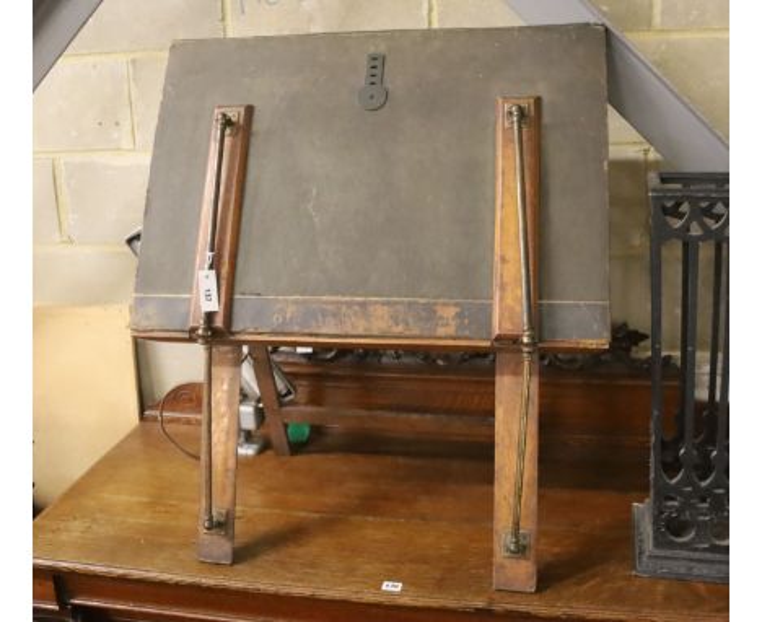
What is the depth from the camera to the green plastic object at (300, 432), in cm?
166.7
